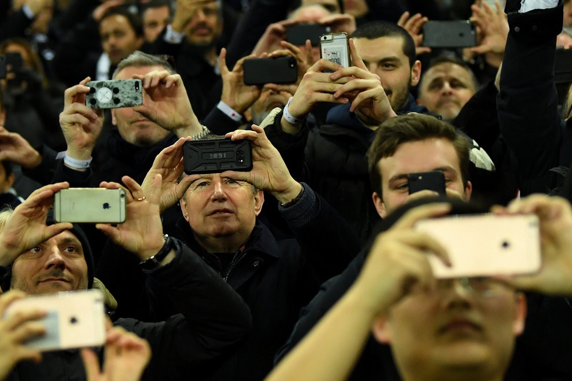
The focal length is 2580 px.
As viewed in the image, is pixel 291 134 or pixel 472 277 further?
pixel 291 134

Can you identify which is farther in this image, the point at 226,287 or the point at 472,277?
the point at 226,287

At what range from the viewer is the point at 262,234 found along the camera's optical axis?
8.69 m

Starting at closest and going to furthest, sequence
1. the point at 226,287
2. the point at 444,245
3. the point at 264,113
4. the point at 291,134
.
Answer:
the point at 444,245
the point at 226,287
the point at 291,134
the point at 264,113

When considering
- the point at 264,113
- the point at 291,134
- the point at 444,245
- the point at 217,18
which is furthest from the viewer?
the point at 217,18

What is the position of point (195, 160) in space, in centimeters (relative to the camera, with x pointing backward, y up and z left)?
(-826, 9, 29)

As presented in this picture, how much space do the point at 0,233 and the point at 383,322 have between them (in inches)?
98.8

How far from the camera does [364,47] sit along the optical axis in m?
10.7

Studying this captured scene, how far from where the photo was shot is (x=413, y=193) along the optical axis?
6.92 metres

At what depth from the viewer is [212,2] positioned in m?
13.4

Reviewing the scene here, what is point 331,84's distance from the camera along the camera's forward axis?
8.95 m

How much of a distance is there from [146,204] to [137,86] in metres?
2.21

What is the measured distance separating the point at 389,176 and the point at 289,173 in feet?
3.71

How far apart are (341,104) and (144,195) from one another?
2674 millimetres

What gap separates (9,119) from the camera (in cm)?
1400

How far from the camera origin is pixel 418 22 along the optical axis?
1182 cm

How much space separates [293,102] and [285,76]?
0.99 m

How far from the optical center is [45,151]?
12209 mm

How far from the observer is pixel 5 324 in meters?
5.27

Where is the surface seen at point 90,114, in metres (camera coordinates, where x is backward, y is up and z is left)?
(-9.79, 0.29, 0.74)

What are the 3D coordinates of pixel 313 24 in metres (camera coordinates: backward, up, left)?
(-11.15, 0.72, -0.12)

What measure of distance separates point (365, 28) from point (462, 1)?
487 centimetres

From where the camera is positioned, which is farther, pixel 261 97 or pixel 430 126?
pixel 261 97
